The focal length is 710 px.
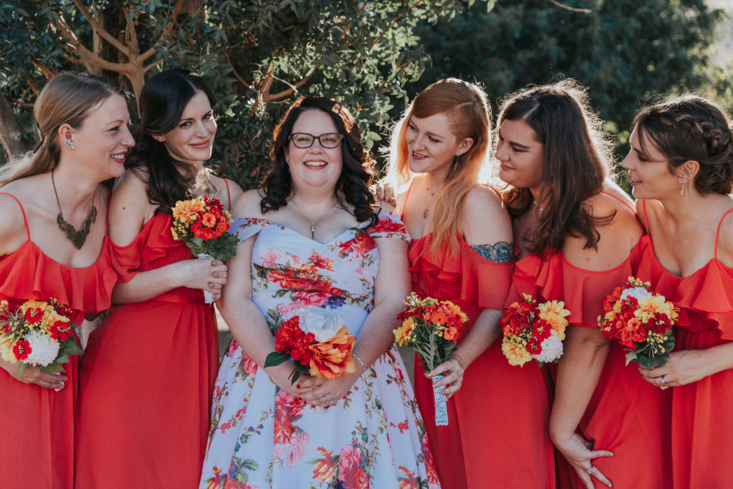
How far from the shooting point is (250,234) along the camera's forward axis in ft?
12.3

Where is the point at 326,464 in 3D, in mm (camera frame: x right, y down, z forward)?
(-192, 1043, 3365)

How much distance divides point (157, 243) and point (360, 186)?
1137mm

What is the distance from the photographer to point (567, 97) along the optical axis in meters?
3.65

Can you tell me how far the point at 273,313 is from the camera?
360 centimetres

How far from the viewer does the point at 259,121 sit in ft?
17.1

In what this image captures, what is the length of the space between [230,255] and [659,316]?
2.06m

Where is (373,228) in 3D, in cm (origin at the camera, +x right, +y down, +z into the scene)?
(4, -9, 383)

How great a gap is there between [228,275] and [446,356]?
122 cm

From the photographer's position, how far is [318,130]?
378 cm

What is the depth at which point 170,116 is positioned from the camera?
12.7 feet

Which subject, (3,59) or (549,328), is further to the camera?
(3,59)

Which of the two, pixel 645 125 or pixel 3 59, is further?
pixel 3 59

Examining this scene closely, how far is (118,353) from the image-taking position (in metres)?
3.71

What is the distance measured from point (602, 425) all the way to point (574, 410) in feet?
0.59

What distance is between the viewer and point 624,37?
409 inches

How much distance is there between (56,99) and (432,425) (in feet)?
8.60

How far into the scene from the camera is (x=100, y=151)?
3610mm

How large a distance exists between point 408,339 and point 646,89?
343 inches

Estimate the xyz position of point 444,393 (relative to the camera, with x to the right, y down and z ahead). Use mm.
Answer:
(370, 707, 3365)
